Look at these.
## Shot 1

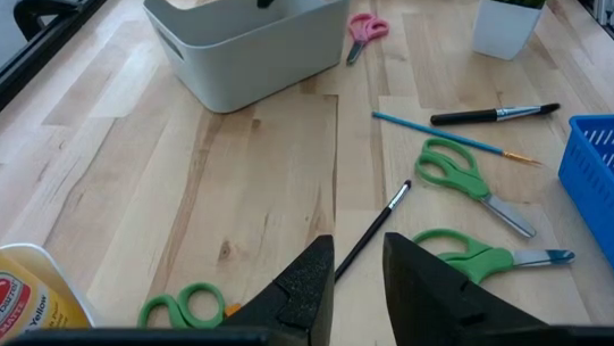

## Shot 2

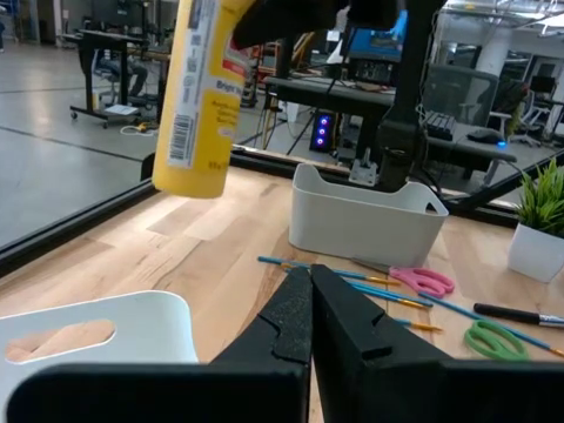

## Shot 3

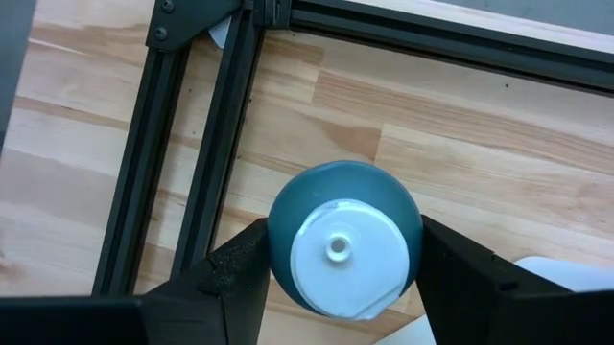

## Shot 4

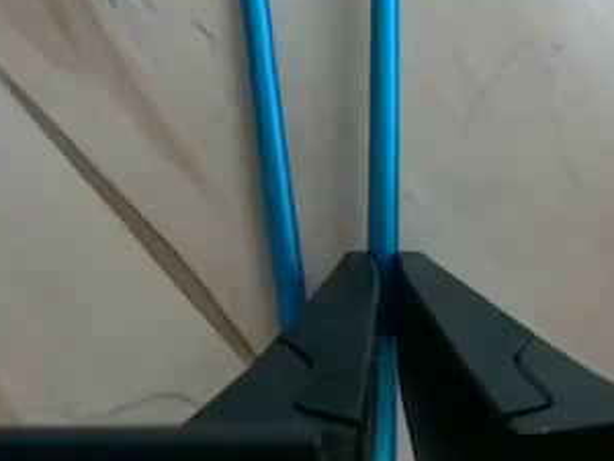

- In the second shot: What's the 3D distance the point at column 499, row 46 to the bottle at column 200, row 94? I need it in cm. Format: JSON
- {"estimate_cm": 480.1}
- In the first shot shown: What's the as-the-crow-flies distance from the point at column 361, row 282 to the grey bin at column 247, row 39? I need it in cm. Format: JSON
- {"estimate_cm": 23.5}
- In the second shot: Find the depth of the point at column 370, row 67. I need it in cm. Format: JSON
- {"estimate_cm": 133.7}
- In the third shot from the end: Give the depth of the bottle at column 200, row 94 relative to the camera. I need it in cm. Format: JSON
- {"estimate_cm": 22.9}
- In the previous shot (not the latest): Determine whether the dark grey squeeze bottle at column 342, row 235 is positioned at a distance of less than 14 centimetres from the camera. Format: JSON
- {"estimate": true}
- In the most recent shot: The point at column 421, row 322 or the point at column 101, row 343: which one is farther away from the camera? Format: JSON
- {"estimate": "point at column 101, row 343"}
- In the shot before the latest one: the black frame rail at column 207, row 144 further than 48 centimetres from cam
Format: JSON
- {"estimate": false}
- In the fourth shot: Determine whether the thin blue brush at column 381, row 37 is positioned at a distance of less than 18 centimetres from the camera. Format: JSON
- {"estimate": true}
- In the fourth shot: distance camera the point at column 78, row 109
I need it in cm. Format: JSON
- {"estimate_cm": 11.0}
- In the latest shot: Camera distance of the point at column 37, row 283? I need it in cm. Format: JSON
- {"estimate_cm": 11.2}
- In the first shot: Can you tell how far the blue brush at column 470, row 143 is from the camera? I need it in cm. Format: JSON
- {"estimate_cm": 34.6}
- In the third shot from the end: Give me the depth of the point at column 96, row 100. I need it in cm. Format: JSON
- {"estimate_cm": 458.5}
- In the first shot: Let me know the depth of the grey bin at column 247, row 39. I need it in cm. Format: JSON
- {"estimate_cm": 34.1}
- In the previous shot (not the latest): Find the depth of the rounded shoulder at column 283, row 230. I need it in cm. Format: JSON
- {"estimate_cm": 8.8}
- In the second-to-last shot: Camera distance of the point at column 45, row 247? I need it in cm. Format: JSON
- {"estimate_cm": 24.7}
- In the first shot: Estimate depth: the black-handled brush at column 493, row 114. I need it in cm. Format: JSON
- {"estimate_cm": 36.4}
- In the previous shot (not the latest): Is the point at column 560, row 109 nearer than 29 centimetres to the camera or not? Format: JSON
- {"estimate": true}
